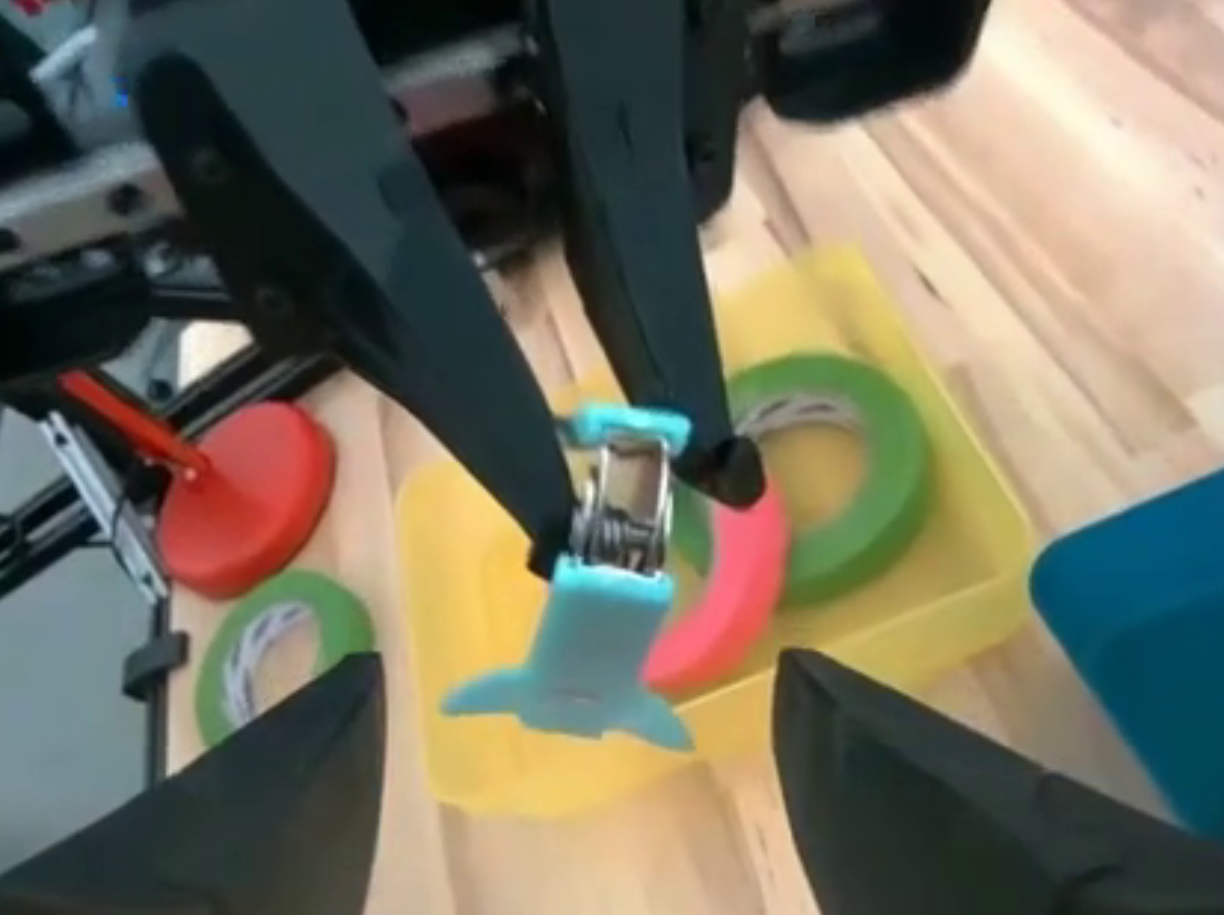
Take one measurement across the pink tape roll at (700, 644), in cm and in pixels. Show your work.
Actual size ≈ 9.1 cm
Opposite edges: (689, 684), (773, 488)
Size in the image = √((773 - 689)² + (684 - 488)²) = 213 px
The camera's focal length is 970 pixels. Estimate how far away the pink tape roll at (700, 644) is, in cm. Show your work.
Distance = focal length × actual size / size in the image = 970 × 9.1 / 213 = 41.4 cm
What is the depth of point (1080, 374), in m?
0.41
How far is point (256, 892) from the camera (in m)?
0.06
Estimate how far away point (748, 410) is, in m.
0.47
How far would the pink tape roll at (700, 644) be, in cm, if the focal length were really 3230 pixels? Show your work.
Distance = focal length × actual size / size in the image = 3230 × 9.1 / 213 = 138.0 cm
